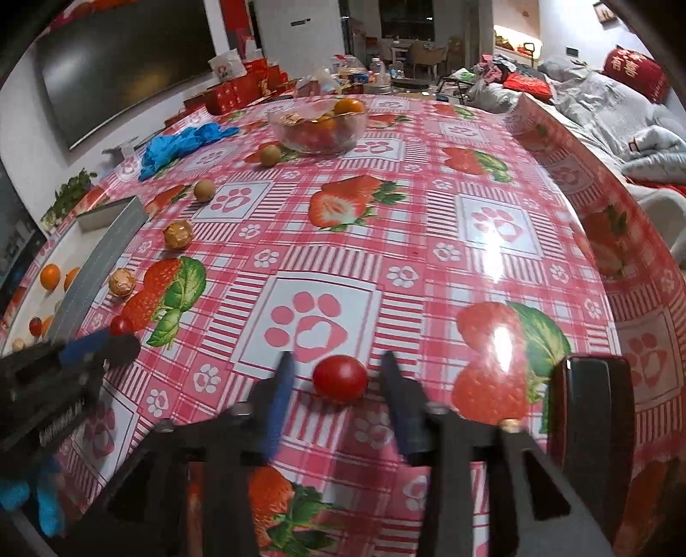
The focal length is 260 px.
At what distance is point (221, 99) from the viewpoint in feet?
4.770

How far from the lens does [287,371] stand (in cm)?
10.8

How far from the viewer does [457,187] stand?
0.221 metres

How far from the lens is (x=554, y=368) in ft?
0.365

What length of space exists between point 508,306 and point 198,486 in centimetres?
20.8

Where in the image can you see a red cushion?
(630, 69)

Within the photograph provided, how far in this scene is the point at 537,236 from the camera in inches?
6.85

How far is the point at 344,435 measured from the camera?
111mm

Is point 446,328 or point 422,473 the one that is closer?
point 422,473

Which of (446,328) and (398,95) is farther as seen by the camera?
(398,95)

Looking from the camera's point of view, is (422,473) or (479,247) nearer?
(422,473)

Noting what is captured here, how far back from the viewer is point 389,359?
0.114m

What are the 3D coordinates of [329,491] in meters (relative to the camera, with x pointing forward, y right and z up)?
(0.095, -0.003, -0.090)

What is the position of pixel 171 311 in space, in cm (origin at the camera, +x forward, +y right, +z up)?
(16.7, -12.2, -1.3)

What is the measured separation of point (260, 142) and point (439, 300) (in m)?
0.353

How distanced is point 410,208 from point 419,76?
4.697m

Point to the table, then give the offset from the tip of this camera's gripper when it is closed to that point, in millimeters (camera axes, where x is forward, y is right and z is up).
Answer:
[428,239], offset (52, 66, 75)

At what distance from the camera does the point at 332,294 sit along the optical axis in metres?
0.160

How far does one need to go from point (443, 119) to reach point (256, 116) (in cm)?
39.0
